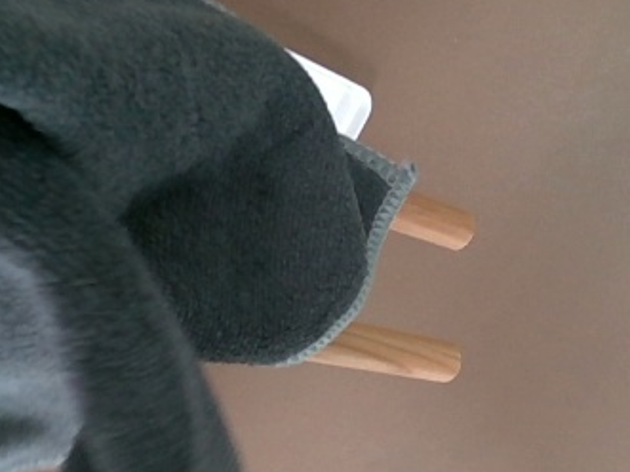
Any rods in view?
Yes.
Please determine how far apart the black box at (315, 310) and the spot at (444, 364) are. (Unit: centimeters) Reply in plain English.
This photo doesn't show any black box.
